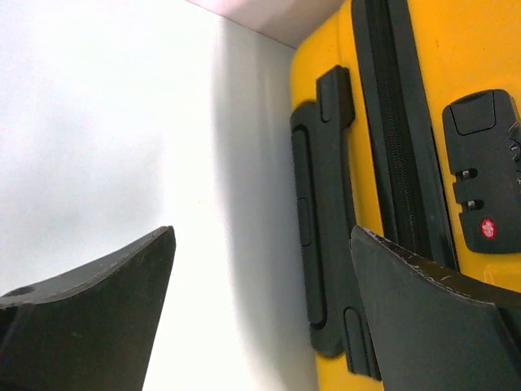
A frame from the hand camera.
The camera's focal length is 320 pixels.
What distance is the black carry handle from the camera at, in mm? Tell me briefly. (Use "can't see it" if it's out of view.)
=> Around 234 millimeters.
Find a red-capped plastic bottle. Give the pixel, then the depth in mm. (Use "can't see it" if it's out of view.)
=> can't see it
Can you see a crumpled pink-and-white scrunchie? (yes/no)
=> No.
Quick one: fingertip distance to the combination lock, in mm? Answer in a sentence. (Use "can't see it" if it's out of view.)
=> Distance is 112 millimeters.
